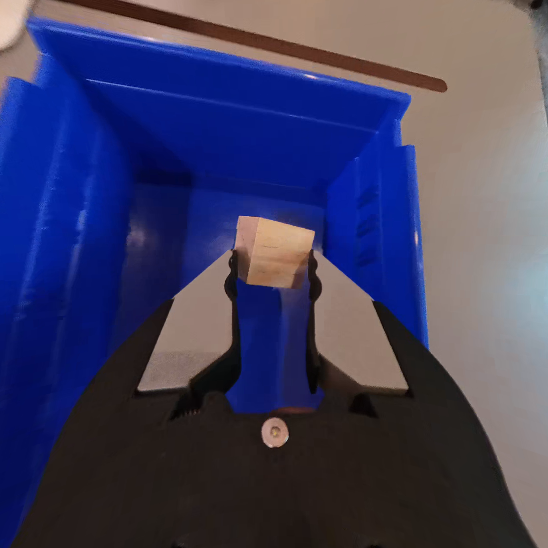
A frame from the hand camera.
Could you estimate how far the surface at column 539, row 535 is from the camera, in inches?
8.7in
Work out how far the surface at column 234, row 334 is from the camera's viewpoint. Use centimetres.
7.8cm
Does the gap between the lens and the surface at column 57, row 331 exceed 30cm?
nope
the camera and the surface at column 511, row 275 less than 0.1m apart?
nope
